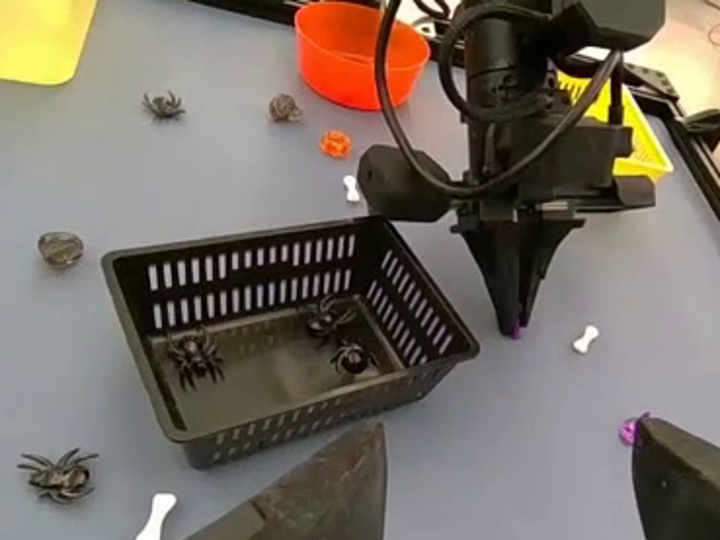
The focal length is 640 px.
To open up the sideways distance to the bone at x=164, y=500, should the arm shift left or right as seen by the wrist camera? right
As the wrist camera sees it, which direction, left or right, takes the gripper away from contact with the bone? right
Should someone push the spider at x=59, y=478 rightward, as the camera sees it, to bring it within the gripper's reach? yes
